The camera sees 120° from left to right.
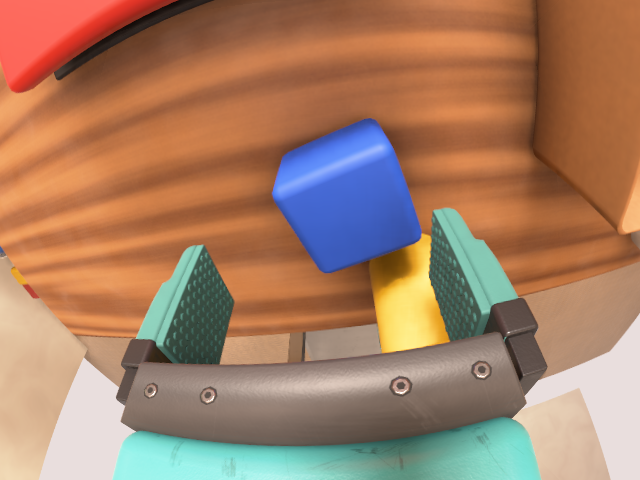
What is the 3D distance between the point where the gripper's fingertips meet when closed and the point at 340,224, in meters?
0.023

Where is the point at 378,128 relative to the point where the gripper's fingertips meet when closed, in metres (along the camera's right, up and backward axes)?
(0.028, 0.064, -0.010)

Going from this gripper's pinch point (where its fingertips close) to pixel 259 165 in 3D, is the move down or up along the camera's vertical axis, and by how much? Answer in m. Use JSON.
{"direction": "up", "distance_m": 0.055}

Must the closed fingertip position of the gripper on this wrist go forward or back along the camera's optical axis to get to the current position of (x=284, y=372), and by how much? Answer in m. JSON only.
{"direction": "back", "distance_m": 0.067}

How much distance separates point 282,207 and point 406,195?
0.189ft

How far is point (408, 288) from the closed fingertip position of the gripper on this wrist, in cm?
6.9

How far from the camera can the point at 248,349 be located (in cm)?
175.8

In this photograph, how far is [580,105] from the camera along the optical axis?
10.4 cm

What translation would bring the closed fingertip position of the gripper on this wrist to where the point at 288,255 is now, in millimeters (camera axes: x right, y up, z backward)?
(-24, -2, -92)

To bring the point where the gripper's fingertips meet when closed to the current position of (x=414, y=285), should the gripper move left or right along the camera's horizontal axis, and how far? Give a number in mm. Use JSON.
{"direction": "right", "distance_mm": 55}

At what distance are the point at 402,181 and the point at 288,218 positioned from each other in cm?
5.6

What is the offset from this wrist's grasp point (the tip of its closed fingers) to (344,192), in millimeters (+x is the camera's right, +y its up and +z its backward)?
(10, 30, -3)

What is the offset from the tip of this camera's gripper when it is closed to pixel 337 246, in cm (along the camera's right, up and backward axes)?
(0.8, 0.6, -2.2)

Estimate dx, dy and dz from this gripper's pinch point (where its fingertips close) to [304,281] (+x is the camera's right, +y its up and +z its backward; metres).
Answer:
(-0.013, -0.023, -0.109)

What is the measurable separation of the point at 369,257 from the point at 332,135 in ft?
0.222

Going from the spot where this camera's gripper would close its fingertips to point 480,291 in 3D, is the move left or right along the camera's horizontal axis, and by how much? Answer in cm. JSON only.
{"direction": "right", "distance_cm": 4.6}

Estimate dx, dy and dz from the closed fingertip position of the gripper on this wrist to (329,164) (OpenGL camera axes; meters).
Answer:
(0.004, 0.042, 0.001)

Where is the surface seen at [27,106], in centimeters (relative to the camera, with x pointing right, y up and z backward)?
(-21.9, 10.0, -13.7)

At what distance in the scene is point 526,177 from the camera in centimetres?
17.9

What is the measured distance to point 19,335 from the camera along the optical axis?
4.324 ft
